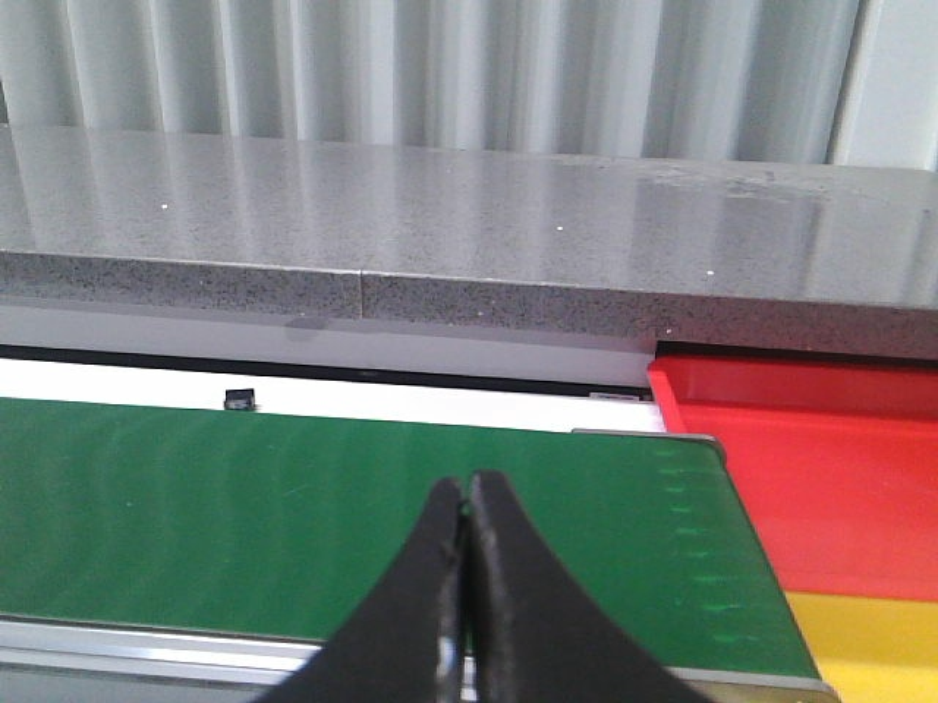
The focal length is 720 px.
Question: how far do the fingers have to go forward to get to the green conveyor belt located at (213, 520)
Answer: approximately 164 mm

Question: find the forward offset of the yellow tray located at (874, 645) from the fingertips along the tool axis
Answer: approximately 166 mm

Question: On the wrist camera, does the arm need to shift up or down to be pointed dead at the yellow tray located at (874, 645)?
Answer: down

Question: In this picture, the green conveyor belt located at (213, 520) is left of the gripper or right?
Answer: left

